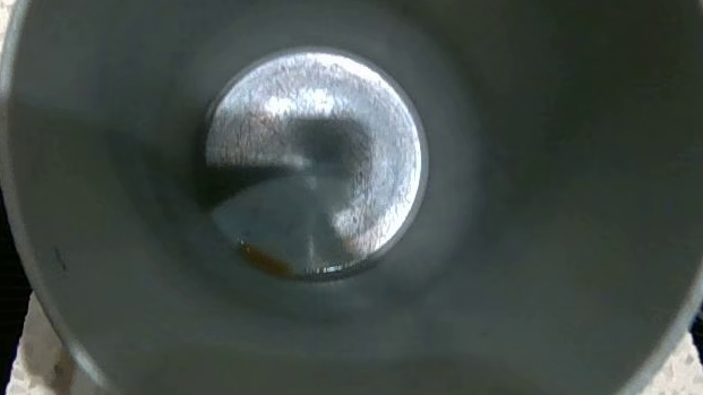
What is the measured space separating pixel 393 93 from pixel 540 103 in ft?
0.217

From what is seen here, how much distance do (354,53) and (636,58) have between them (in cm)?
9.1

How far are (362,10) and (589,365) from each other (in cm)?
8.8

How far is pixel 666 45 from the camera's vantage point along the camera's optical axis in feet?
0.285

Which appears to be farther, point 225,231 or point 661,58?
point 225,231

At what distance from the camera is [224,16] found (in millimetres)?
136

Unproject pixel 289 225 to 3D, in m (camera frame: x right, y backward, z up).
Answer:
(-0.016, -0.180, -0.007)

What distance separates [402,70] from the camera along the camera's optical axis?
17.0 cm

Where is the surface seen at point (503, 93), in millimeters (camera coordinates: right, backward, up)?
(26, -132, 19)

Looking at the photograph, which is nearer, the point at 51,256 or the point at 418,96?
the point at 51,256

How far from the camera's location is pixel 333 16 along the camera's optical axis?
15.5 cm

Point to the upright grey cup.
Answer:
(354, 342)

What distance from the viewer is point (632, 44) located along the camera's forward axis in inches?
3.64

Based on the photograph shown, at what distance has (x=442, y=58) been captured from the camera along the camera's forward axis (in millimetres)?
150

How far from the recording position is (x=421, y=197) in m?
0.179

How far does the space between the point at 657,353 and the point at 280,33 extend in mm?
109

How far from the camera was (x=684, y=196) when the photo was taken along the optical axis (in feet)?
0.279

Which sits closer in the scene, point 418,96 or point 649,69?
point 649,69
